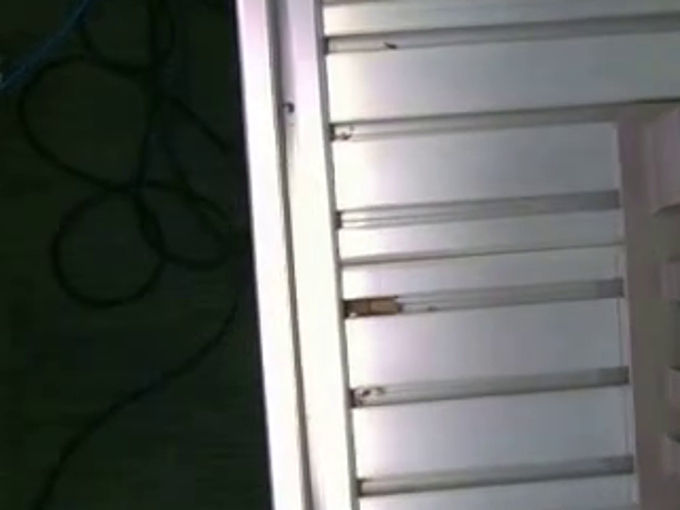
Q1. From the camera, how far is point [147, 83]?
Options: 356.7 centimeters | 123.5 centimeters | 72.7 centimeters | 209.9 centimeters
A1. 123.5 centimeters

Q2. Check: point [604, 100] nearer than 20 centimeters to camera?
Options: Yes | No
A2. No

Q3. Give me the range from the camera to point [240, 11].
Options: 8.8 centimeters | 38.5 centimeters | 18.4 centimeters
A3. 38.5 centimeters

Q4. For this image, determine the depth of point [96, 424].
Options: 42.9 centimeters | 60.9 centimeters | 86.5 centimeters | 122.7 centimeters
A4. 122.7 centimeters

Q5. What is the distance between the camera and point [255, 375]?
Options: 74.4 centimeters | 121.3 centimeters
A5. 121.3 centimeters

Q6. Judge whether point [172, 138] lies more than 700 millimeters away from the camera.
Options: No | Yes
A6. Yes

